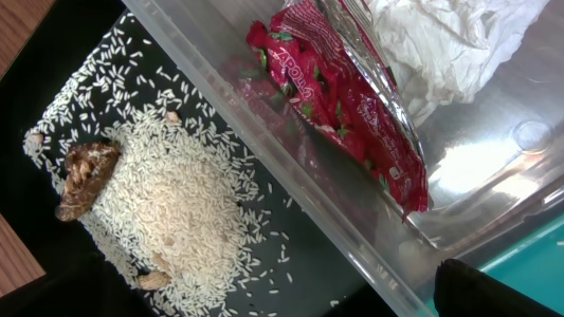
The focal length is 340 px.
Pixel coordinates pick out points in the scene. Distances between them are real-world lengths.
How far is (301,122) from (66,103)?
19.0 centimetres

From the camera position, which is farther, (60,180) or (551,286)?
(60,180)

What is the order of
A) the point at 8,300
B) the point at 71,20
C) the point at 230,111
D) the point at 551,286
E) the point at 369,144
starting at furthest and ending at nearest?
the point at 71,20 → the point at 551,286 → the point at 369,144 → the point at 230,111 → the point at 8,300

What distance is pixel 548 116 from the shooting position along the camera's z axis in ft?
0.608

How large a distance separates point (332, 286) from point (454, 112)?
0.131 metres

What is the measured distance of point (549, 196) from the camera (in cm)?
18.5

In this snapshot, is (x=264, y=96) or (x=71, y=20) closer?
(x=264, y=96)

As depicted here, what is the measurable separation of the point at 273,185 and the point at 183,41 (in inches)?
4.67

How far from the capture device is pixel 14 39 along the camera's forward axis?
265 millimetres

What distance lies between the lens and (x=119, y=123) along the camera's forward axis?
24.7 cm

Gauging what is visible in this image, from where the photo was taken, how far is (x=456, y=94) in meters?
0.173

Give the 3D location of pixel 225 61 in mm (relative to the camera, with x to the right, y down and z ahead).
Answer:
(-26, -46, 160)

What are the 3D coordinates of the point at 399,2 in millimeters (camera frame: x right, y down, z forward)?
(57, -75, 165)

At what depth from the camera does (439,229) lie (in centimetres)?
20.4

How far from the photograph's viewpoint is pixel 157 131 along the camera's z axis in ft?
0.788

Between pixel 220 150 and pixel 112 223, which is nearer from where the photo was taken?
pixel 220 150

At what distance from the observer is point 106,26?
0.238 metres

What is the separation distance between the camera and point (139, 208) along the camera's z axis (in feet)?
0.820

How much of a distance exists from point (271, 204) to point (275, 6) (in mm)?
126

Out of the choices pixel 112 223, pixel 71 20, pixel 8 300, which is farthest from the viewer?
pixel 112 223

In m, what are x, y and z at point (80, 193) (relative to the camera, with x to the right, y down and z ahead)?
(-0.142, 0.025, 0.238)

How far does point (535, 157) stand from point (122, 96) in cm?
26.4
